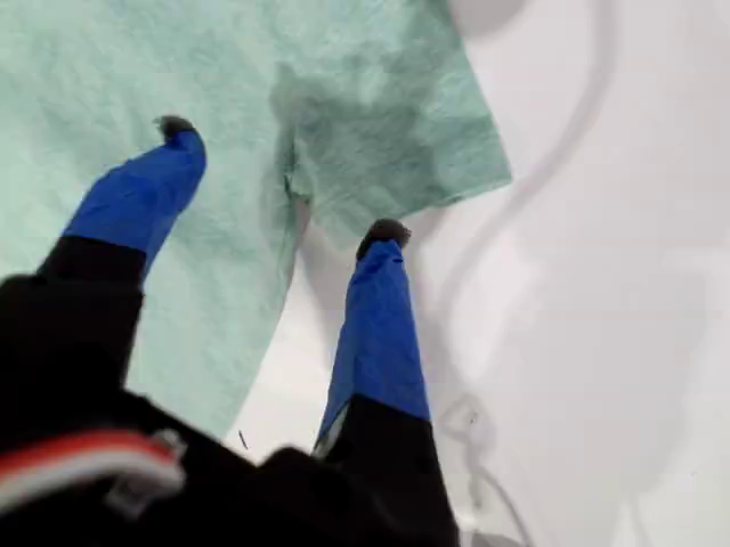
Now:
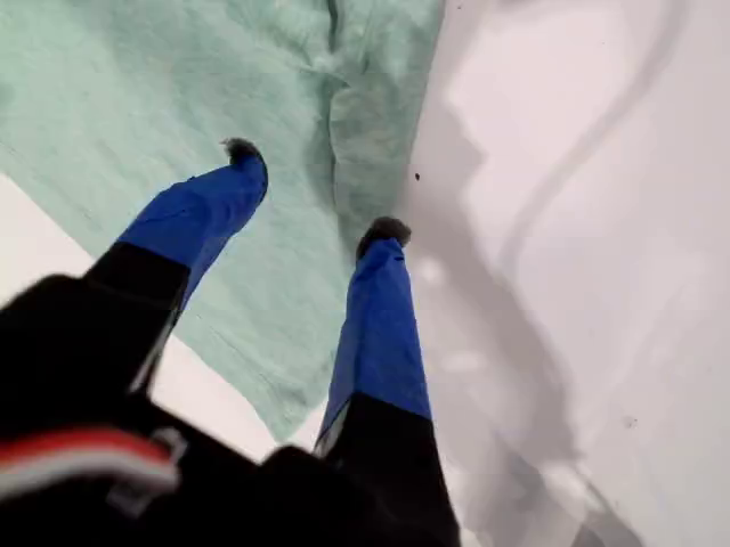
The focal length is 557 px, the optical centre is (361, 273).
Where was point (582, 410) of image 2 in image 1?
[442, 397]
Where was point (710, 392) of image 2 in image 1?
[542, 364]
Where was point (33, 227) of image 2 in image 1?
out of view
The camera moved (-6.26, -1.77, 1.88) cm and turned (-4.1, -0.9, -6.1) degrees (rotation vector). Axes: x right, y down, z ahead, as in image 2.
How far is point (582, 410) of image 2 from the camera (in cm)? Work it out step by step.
Same point in image 1: (442, 397)
Lens distortion: small
Corrected for the turn = (442, 397) rotated by (4.1, 0.9, 6.1) degrees = (438, 364)
Shift in x = 438 - 582 = -144 px
Pixels from centre = 438 - 361 = 77 px
Depth = (focal length · move right - pixels from centre · move ahead) / shift = (557 · (-6.26) - 77 · 1.88) / (-144) = (-3486.82 - 144.76) / (-144) = -3631.58 / (-144) = 25.2 cm
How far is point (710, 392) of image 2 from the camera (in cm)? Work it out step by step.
Same point in image 1: (542, 364)
Lens distortion: small
Corrected for the turn = (542, 364) rotated by (4.1, 0.9, 6.1) degrees = (541, 343)
Shift in x = 541 - 710 = -169 px
Pixels from centre = 541 - 361 = 180 px
Depth = (focal length · move right - pixels from centre · move ahead) / shift = (557 · (-6.26) - 180 · 1.88) / (-169) = (-3486.82 - 338.4) / (-169) = -3825.22 / (-169) = 22.6 cm
